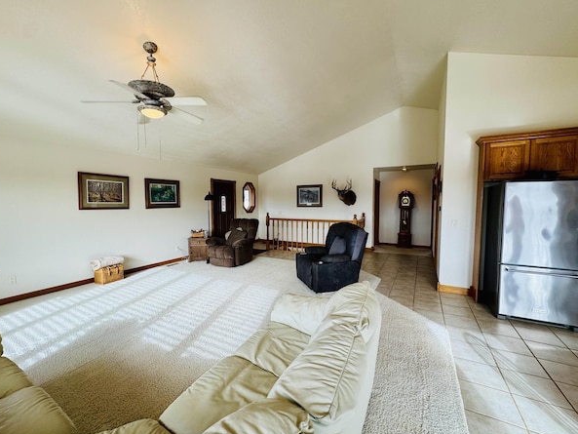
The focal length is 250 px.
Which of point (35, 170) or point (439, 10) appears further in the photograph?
point (35, 170)

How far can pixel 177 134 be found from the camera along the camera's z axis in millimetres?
4532

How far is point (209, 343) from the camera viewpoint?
2479mm

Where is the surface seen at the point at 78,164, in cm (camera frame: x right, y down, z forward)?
(-354, -88, 409)

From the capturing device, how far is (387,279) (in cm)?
448

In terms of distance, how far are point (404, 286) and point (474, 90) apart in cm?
303

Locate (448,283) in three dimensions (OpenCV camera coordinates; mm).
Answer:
(2411, 1006, 3860)

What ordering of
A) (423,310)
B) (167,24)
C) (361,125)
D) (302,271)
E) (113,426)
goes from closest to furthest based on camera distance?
1. (113,426)
2. (167,24)
3. (423,310)
4. (302,271)
5. (361,125)

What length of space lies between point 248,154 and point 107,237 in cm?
358

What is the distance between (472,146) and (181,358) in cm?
447

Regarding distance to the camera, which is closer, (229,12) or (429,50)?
(229,12)

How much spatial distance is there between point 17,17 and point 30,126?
185cm

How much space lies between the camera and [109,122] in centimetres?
363

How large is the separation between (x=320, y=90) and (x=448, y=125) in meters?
2.04

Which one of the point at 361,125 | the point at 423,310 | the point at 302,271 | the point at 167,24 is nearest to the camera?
the point at 167,24

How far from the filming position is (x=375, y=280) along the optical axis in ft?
14.5

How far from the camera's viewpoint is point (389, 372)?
2058 mm

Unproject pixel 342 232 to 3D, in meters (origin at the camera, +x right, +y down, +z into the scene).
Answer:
(0.92, 0.27, 4.36)

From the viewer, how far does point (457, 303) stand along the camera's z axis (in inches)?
135

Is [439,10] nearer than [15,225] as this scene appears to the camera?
Yes

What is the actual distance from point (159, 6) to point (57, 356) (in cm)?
330

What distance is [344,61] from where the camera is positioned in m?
3.57

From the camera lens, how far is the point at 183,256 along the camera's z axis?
19.8ft
